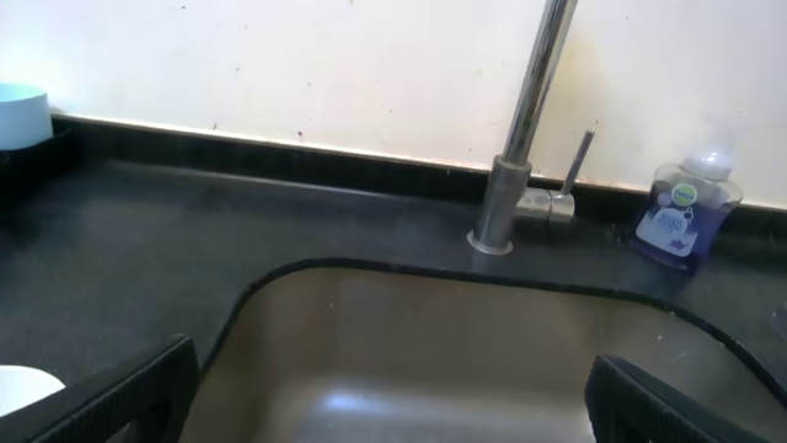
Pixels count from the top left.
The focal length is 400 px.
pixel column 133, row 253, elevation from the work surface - 0 mm.
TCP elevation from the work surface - 148 mm.
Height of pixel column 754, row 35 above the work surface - 217 mm.
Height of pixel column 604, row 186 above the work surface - 42 mm.
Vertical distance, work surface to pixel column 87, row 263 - 0 mm.
